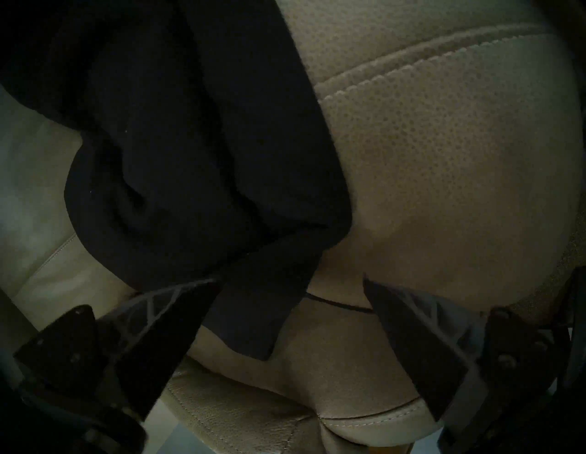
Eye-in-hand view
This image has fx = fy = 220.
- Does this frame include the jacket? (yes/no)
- Yes.
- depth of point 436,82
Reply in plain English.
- About 0.061m from the camera.
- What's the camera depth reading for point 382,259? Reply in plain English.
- About 0.119m.
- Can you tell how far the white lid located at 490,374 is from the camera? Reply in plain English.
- I can't spot any white lid.
